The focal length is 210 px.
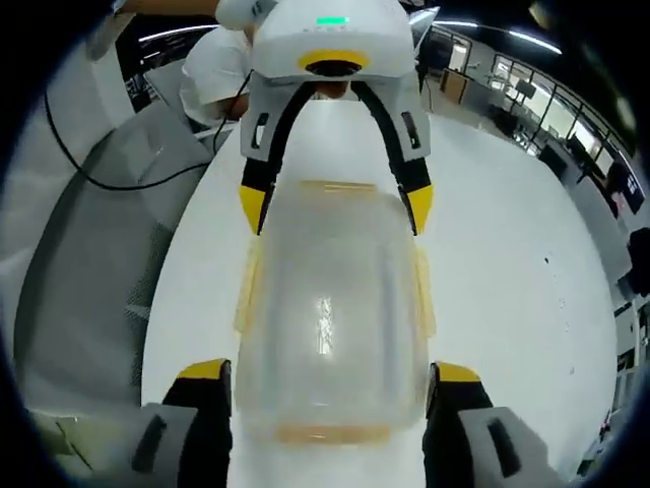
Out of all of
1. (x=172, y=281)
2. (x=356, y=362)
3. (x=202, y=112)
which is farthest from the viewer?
(x=202, y=112)

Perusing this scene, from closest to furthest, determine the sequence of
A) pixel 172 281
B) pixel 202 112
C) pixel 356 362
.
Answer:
pixel 356 362 < pixel 172 281 < pixel 202 112

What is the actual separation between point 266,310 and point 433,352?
0.514 ft

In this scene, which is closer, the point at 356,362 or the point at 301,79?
the point at 301,79

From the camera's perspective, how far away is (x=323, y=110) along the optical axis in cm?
42.3

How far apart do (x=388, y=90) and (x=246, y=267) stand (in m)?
0.20

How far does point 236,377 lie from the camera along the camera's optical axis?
157mm

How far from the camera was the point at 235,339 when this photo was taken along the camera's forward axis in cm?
17.4

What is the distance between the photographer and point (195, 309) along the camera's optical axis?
7.29 inches

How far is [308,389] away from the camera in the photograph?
0.13m

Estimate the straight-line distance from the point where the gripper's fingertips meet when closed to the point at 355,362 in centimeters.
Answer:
2.6

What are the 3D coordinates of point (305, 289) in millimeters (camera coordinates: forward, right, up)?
(172, -17, -25)

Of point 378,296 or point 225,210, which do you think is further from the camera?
point 225,210

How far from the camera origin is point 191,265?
0.689ft

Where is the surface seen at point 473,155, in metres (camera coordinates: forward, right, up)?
(0.362, 0.338, 0.238)

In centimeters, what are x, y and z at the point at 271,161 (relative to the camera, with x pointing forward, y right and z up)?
(13.5, -3.8, 6.8)

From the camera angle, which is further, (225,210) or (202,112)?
(202,112)

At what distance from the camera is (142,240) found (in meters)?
0.22

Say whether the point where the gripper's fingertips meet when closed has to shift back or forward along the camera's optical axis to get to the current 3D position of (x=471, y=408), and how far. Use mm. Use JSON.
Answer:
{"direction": "back", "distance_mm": 77}

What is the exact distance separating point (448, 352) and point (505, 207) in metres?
0.29

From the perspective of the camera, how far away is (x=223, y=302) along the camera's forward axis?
191 millimetres

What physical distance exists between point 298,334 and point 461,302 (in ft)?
0.57

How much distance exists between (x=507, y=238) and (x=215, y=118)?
887mm

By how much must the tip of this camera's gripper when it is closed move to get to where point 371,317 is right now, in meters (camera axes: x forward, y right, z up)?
(0.029, 0.023, 0.011)

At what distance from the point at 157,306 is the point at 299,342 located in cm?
17.3

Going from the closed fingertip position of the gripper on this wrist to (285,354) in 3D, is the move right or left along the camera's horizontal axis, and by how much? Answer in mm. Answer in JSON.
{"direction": "left", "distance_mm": 41}

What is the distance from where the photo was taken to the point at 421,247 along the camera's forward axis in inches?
9.02
